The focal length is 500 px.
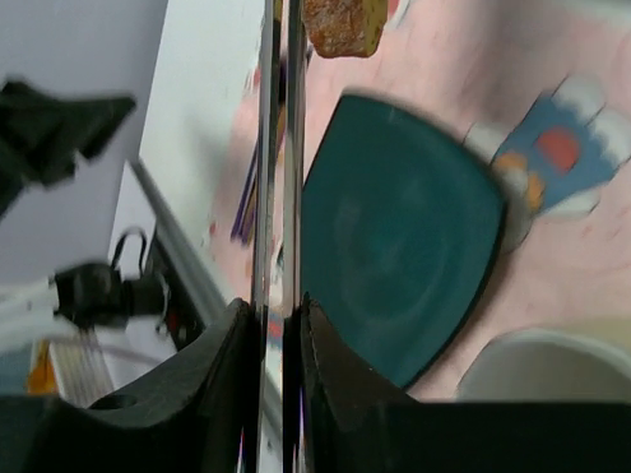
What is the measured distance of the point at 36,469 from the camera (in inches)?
1.25

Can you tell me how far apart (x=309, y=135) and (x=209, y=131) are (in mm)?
219

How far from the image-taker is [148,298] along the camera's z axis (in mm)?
678

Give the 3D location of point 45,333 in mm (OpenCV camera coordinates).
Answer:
(-341, 122, 611)

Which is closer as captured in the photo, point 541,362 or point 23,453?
point 23,453

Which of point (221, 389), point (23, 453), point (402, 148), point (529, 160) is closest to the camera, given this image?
point (23, 453)

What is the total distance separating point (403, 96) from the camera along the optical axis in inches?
14.37

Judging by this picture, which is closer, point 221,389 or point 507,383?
point 221,389

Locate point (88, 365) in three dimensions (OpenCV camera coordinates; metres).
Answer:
(-0.469, 0.266, 1.004)

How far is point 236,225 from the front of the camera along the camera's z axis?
56.7 centimetres

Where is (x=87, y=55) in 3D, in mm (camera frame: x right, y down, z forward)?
(-352, -279, 761)

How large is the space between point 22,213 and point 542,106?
0.876 metres

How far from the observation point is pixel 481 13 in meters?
0.315

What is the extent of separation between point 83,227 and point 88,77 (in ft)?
0.976

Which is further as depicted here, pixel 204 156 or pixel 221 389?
pixel 204 156

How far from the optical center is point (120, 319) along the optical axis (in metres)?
0.646

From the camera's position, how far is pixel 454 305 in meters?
0.312

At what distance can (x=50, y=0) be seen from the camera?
69.8 centimetres

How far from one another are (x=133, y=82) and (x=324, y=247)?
1.873ft

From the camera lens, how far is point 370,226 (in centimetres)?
37.3

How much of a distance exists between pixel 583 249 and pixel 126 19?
0.736 meters

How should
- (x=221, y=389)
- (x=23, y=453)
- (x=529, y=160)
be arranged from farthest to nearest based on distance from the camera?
(x=529, y=160)
(x=221, y=389)
(x=23, y=453)

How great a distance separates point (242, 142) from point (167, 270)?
0.265m
